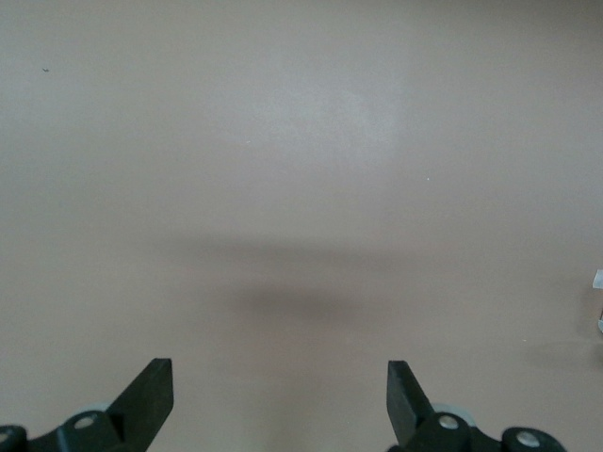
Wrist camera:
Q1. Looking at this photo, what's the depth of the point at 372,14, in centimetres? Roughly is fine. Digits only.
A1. 51

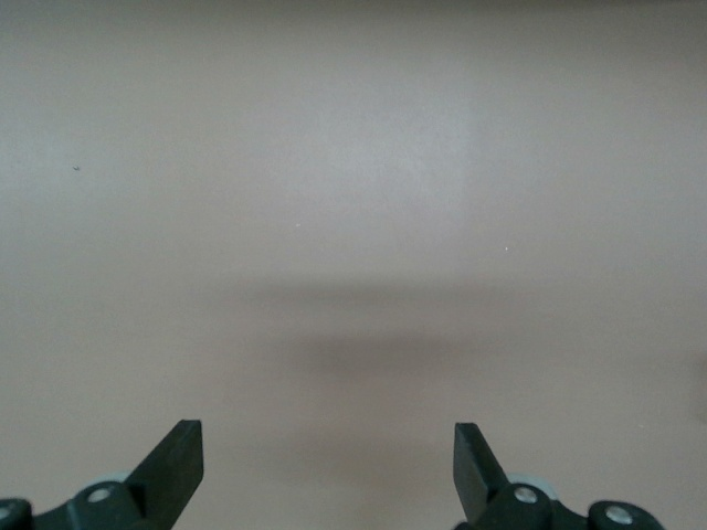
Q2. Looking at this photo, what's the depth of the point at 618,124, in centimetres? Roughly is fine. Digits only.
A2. 53

